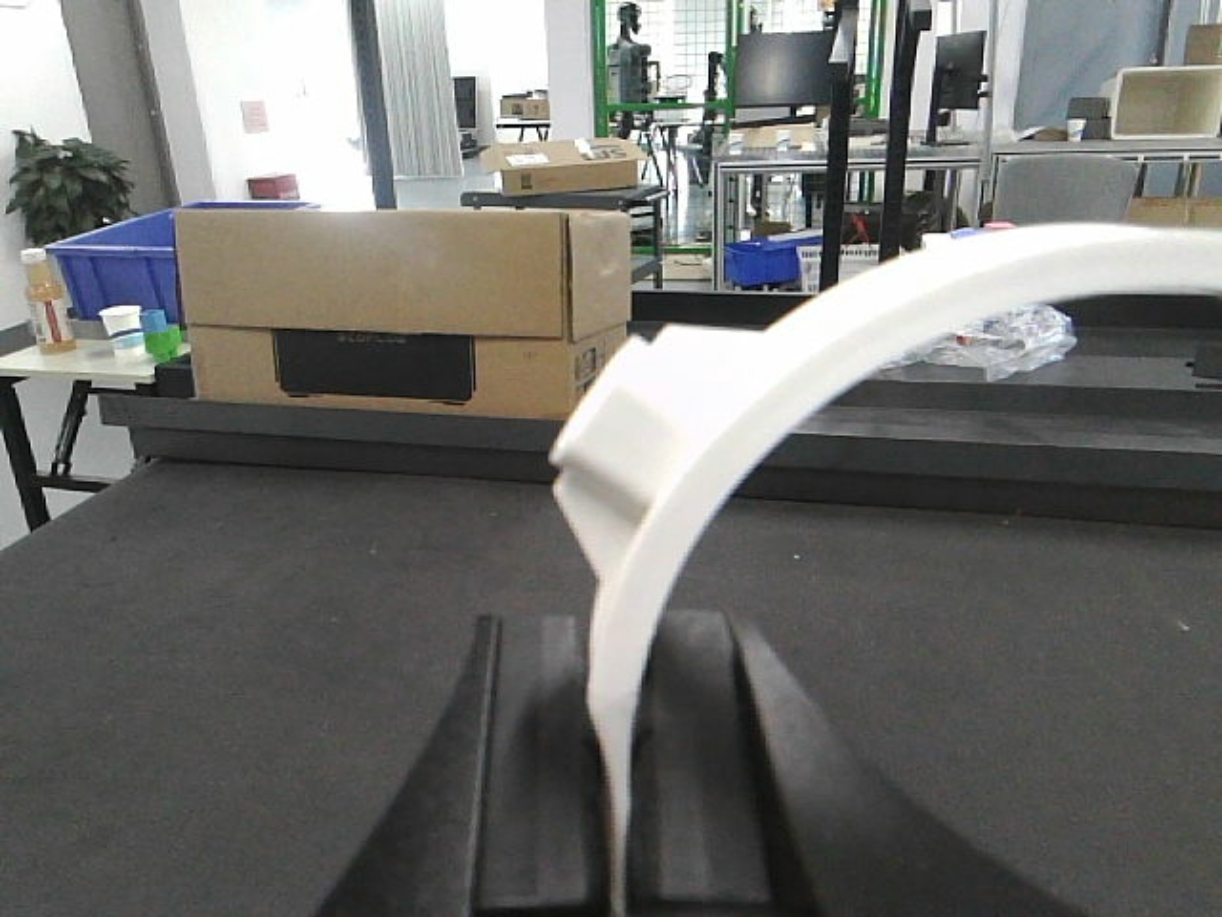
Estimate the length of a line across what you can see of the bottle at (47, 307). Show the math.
Real span: about 18.3 cm
Endpoints: (34, 249), (57, 352)
Span in the image = sqrt((57 - 34)^2 + (352 - 249)^2) = 106 px
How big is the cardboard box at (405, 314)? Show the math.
Real span: about 49.4 cm
Endpoints: (188, 314), (629, 314)
Span in the image = 629 - 188 = 441 px
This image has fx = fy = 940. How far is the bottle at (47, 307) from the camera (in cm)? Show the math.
Distance from the camera = focal length * real span / span in the image = 940 * 18.3 / 106 = 162.3 cm
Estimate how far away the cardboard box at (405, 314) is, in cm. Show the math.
Distance from the camera = focal length * real span / span in the image = 940 * 49.4 / 441 = 105.3 cm
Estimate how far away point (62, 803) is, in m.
0.608
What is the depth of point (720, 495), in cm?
8.9
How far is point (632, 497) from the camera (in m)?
0.092
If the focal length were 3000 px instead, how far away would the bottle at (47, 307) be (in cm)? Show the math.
Distance from the camera = focal length * real span / span in the image = 3000 * 18.3 / 106 = 517.9 cm
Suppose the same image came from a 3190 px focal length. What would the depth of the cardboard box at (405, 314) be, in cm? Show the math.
Distance from the camera = focal length * real span / span in the image = 3190 * 49.4 / 441 = 357.3 cm
